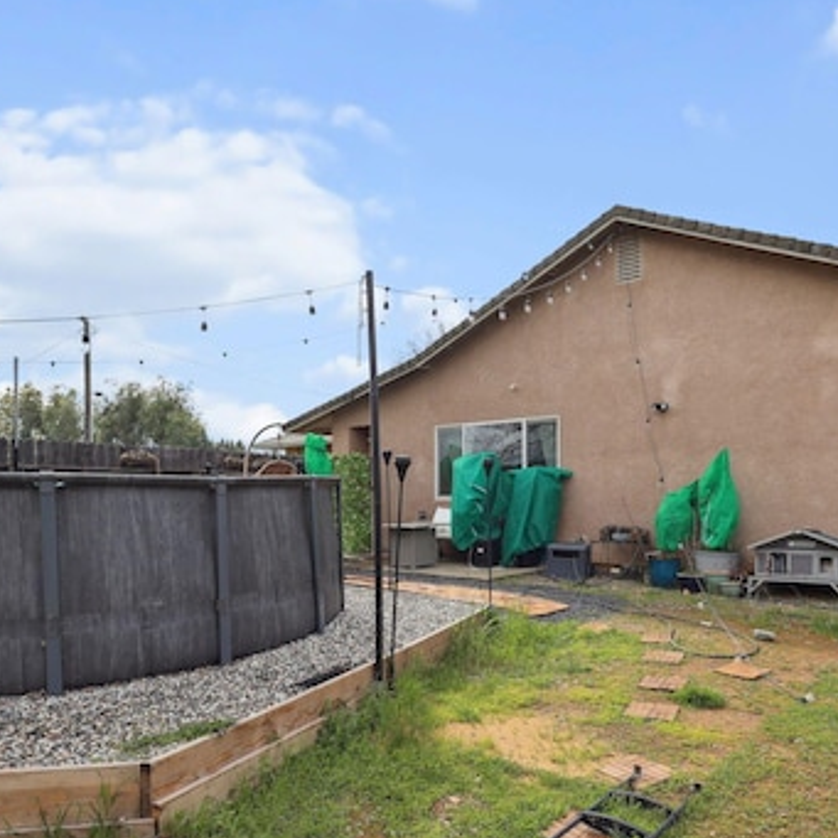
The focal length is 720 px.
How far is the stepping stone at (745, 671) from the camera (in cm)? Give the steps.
Opposite edges: (720, 665), (766, 675)
True size ≈ 34.6 cm
Size in pixels = √((766 - 720)² + (675 - 665)²) = 47 px
Distance = focal length · true size / size in pixels = 720 · 34.6 / 47 = 530.0 cm
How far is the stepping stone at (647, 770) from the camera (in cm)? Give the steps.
Opposite edges: (597, 766), (671, 775)
True size ≈ 36.3 cm
Size in pixels = √((671 - 597)² + (775 - 766)²) = 75 px
Distance = focal length · true size / size in pixels = 720 · 36.3 / 75 = 348.5 cm
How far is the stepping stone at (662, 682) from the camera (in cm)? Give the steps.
Opposite edges: (638, 682), (686, 683)
True size ≈ 32.8 cm
Size in pixels = √((686 - 638)² + (683 - 682)²) = 48 px
Distance = focal length · true size / size in pixels = 720 · 32.8 / 48 = 492.0 cm
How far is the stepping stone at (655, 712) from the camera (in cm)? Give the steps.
Opposite edges: (625, 709), (679, 712)
True size ≈ 33.3 cm
Size in pixels = √((679 - 625)² + (712 - 709)²) = 54 px
Distance = focal length · true size / size in pixels = 720 · 33.3 / 54 = 444.0 cm
